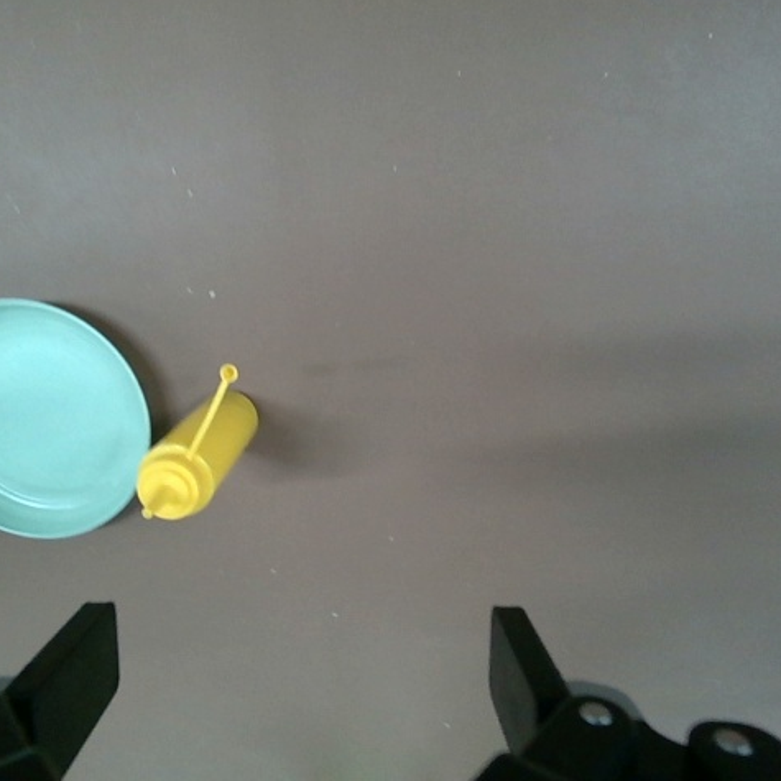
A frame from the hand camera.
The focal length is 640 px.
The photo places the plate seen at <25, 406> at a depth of 0.523 meters.
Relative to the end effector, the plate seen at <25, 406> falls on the left.
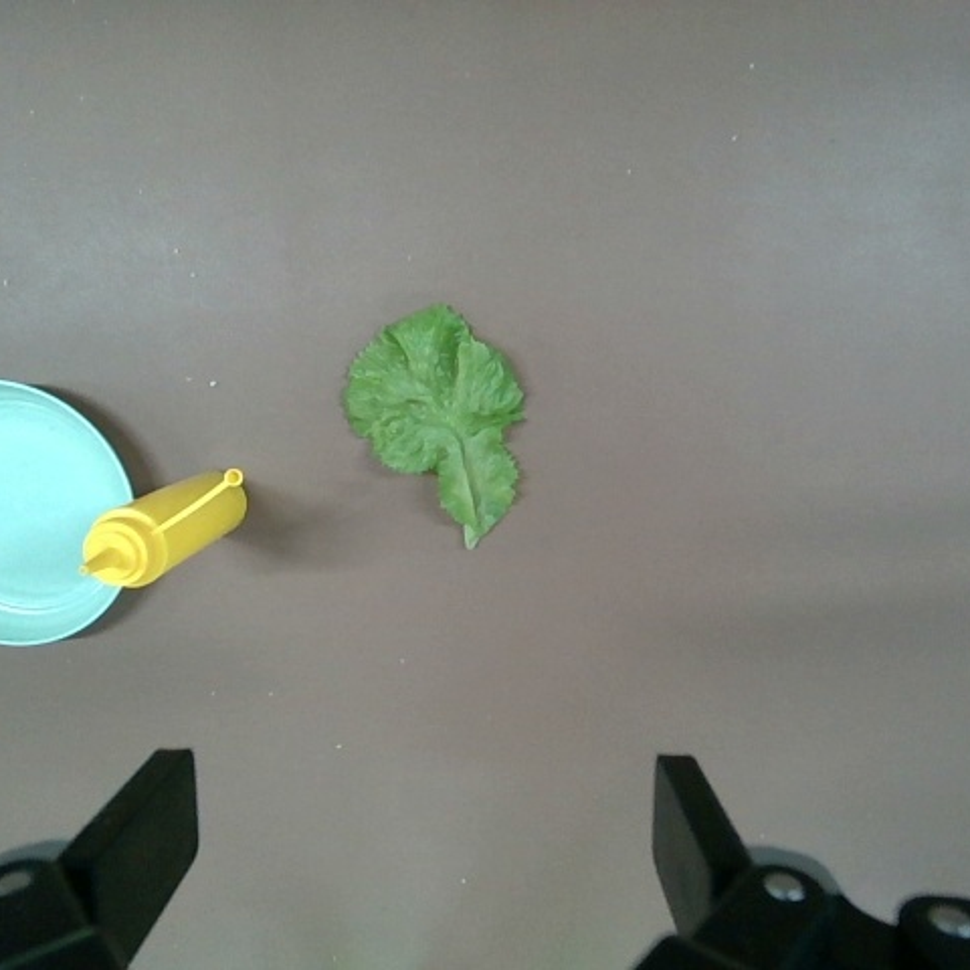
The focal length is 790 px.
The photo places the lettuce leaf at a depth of 0.547 meters.
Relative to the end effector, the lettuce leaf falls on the left.
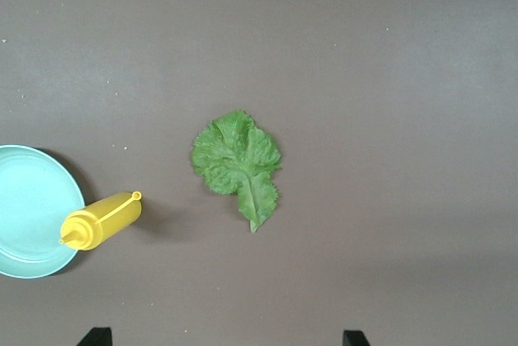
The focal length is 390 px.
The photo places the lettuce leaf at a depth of 0.549 meters.
